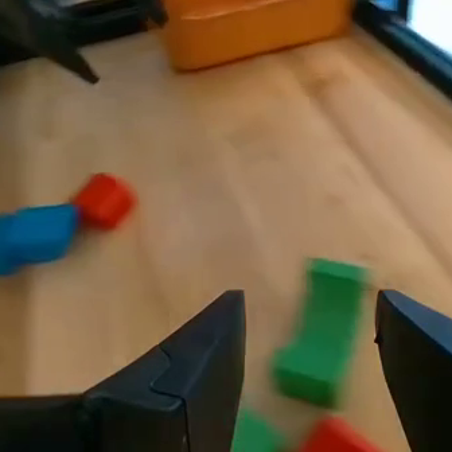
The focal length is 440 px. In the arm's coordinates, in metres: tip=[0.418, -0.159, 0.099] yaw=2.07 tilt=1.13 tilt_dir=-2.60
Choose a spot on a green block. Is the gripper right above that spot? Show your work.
Green block: at (310, 366)
Going straight down, the gripper lands at: (322, 431)
Error right in the image ≈ -0.003 m
Error up in the image ≈ 0.023 m
Image right, in the arm's axes = (cos(yaw), sin(yaw)) = (cos(2.07), sin(2.07)) = (-0.479, 0.878)
Image up, in the arm's axes = (-sin(yaw), cos(yaw)) = (-0.878, -0.479)
Move = error right * image right + error up * image up = -0.003 * (-0.479, 0.878) + 0.023 * (-0.878, -0.479) = (-0.019, -0.014) m
New position = tip + move = (0.418, -0.159) + (-0.019, -0.014) = (0.399, -0.173) m
Distance to move = sqrt((-0.019)^2 + (-0.014)^2) = 0.024 m
Lined up (within 0.02 m)? 0.024 >= 0.02, so no
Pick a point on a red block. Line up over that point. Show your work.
Red block: at (106, 199)
Going straight down, the gripper lands at: (322, 431)
Error right in the image ≈ -0.126 m
Error up in the image ≈ 0.146 m
Image right, in the arm's axes = (cos(yaw), sin(yaw)) = (cos(2.07), sin(2.07)) = (-0.479, 0.878)
Image up, in the arm's axes = (-sin(yaw), cos(yaw)) = (-0.878, -0.479)
Move = error right * image right + error up * image up = -0.126 * (-0.479, 0.878) + 0.146 * (-0.878, -0.479) = (-0.068, -0.181) m
New position = tip + move = (0.418, -0.159) + (-0.068, -0.181) = (0.350, -0.340) m
Distance to move = sqrt((-0.068)^2 + (-0.181)^2) = 0.193 m
Lined up to begin with (within 0.02 m)? 0.193 >= 0.02, so no
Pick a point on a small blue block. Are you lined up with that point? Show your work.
Small blue block: at (43, 229)
Going straight down, the gripper lands at: (322, 431)
Error right in the image ≈ -0.157 m
Error up in the image ≈ 0.120 m
Image right, in the arm's axes = (cos(yaw), sin(yaw)) = (cos(2.07), sin(2.07)) = (-0.479, 0.878)
Image up, in the arm's axes = (-sin(yaw), cos(yaw)) = (-0.878, -0.479)
Move = error right * image right + error up * image up = -0.157 * (-0.479, 0.878) + 0.120 * (-0.878, -0.479) = (-0.030, -0.195) m
New position = tip + move = (0.418, -0.159) + (-0.030, -0.195) = (0.388, -0.354) m
Distance to move = sqrt((-0.030)^2 + (-0.195)^2) = 0.197 m
Lined up (within 0.02 m)? 0.197 >= 0.02, so no
